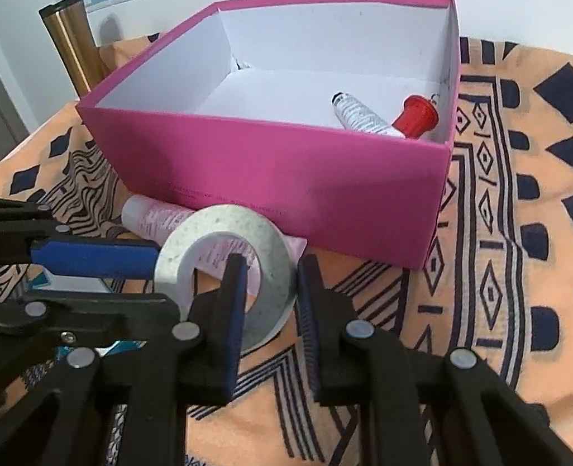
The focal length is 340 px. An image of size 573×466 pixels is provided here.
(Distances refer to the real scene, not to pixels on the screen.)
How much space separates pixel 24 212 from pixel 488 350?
0.258 m

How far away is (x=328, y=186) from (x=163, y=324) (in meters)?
0.116

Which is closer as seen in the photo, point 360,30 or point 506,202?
point 506,202

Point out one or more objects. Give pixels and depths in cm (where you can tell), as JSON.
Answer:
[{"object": "soft woven cloth", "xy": [563, 252]}, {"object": "tape roll", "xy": [272, 273], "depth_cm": 12.5}]

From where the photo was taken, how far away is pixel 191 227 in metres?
0.139

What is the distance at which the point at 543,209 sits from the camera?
0.213 meters

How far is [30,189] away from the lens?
36.0cm

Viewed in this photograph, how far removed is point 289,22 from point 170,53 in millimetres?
143

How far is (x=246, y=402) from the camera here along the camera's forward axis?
0.598 feet

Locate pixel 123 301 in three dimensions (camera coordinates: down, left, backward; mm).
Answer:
(23, 51, -100)

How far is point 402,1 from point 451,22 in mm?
54

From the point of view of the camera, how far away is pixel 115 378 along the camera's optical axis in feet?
0.226

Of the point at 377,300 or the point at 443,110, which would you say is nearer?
the point at 377,300

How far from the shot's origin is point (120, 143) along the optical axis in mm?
252

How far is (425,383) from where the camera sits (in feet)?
0.233

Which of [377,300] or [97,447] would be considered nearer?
[97,447]

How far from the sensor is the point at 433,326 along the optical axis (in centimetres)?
18.9

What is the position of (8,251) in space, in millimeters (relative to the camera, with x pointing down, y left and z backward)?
(14, 123, -117)
